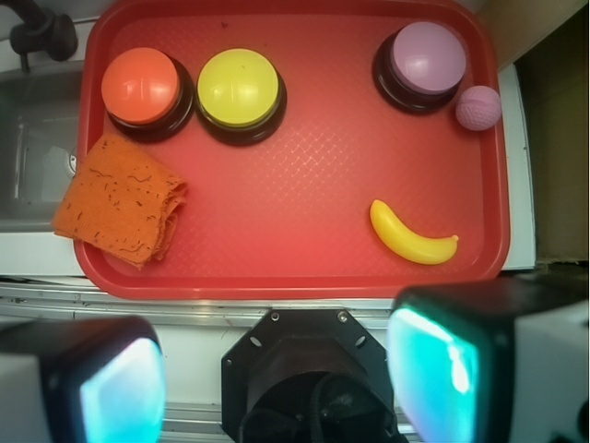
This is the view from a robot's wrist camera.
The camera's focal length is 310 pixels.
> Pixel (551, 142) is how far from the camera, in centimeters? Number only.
29.6
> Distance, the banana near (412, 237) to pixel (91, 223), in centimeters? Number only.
30.6
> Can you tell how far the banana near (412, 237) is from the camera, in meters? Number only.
0.299
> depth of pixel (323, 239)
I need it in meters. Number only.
0.313
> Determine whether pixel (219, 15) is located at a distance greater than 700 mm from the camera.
No
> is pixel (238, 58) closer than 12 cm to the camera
No
